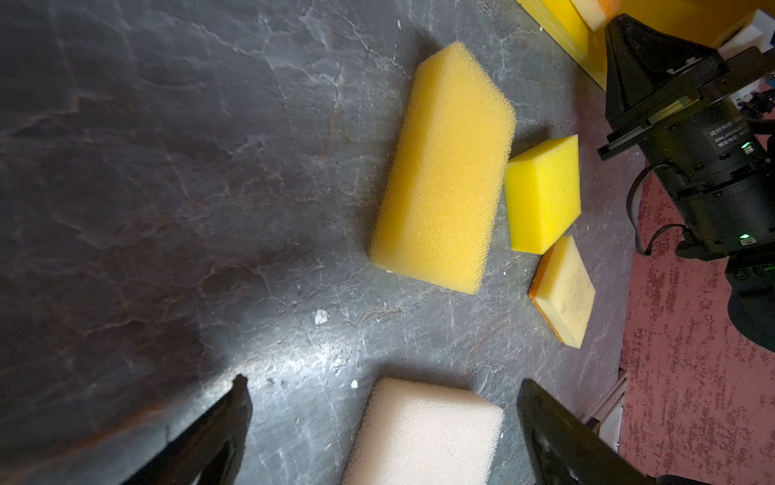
On screen, must the cream rectangular foam sponge located at (429, 431) move down or up to reach the bright yellow sponge located at (437, 211)?
up
which way to slide the cream rectangular foam sponge located at (429, 431) so it lines up with the gripper, left or right in the photo?
left
Would going 10 cm forward leave the gripper's fingertips short of the bright yellow sponge located at (437, 211)?
no
In this wrist camera shot, should the bright yellow sponge located at (437, 211) be moved to the right or to the left to line up with the gripper?
left
